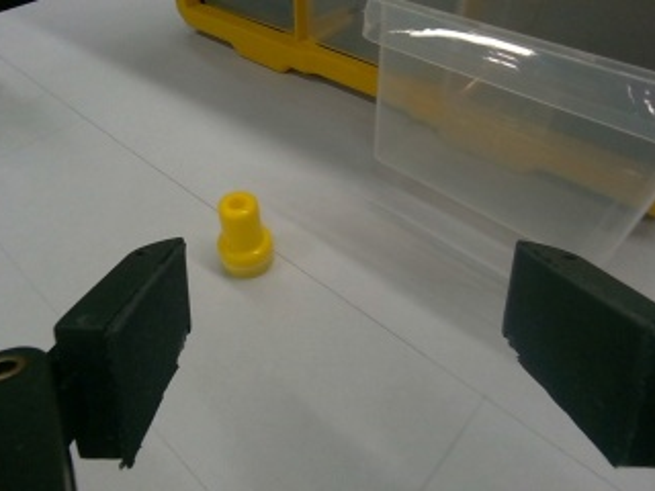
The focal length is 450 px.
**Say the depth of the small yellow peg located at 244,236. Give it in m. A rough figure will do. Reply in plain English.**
The distance from the camera to the small yellow peg located at 244,236 is 0.20 m.

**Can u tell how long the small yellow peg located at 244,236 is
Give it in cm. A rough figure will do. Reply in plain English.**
A ruler laid along the small yellow peg located at 244,236 would read about 4 cm.

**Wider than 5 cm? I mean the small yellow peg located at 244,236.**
No.

